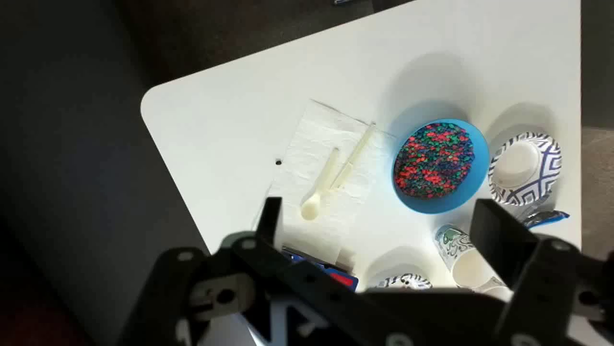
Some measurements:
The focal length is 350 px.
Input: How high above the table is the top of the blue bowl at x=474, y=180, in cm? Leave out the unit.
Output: 6.0
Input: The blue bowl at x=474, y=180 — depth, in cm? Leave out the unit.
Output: 63.1
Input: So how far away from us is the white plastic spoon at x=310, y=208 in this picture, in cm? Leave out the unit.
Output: 67.1
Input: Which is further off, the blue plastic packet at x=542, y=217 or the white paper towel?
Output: blue plastic packet
